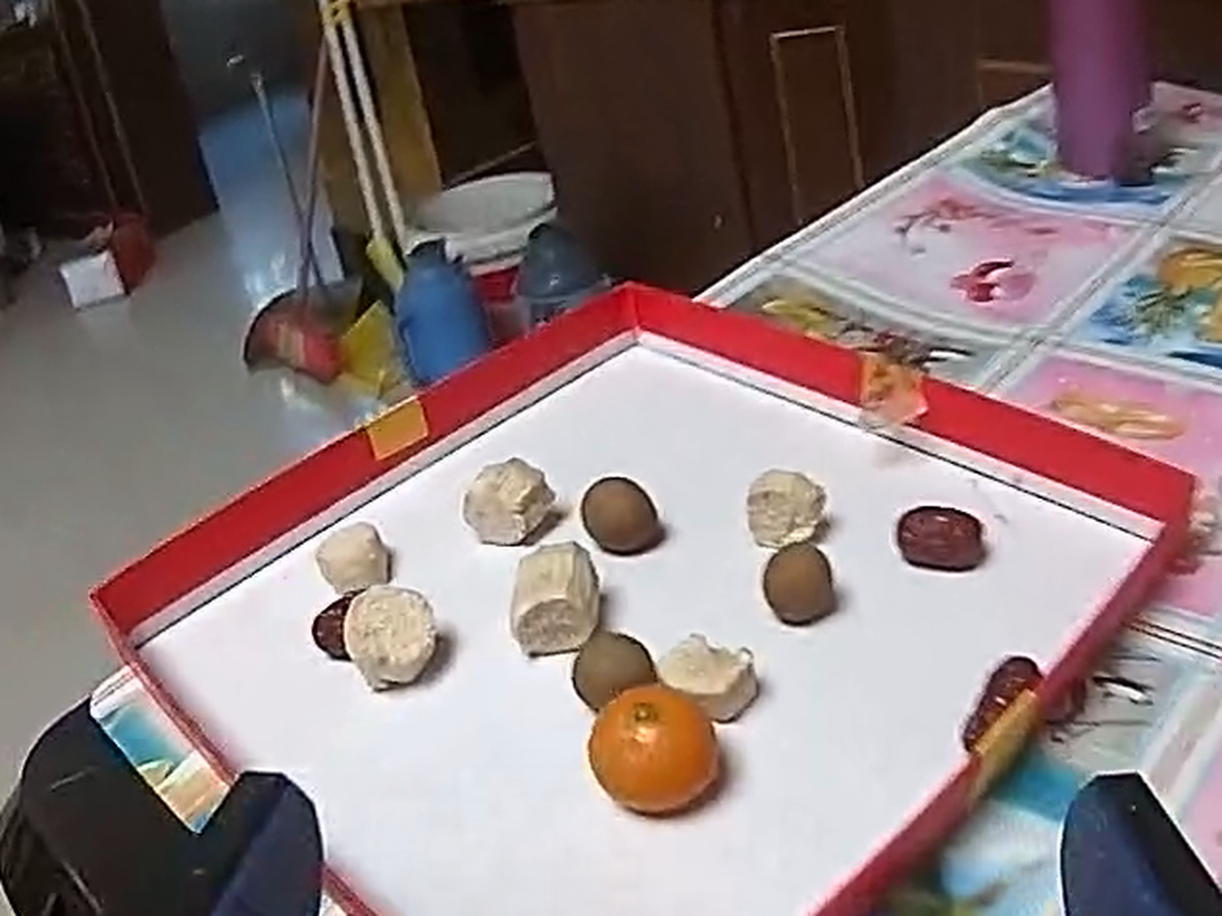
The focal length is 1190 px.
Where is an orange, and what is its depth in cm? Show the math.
Pixel: (657, 763)
Endpoints: (615, 699), (692, 802)
Size in the image = √((692 - 615)² + (802 - 699)²) = 129 px
Physical size ≈ 3.2 cm
Depth = focal length · physical size / size in the image = 1190 · 3.2 / 129 = 29.5 cm
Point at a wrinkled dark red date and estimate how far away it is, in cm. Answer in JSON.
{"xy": [934, 535], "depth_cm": 35.8}
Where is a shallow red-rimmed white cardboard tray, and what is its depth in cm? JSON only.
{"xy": [474, 839], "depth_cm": 29.4}
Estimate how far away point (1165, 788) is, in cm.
28.0
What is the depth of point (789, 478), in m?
0.372
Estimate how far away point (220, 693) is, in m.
0.354
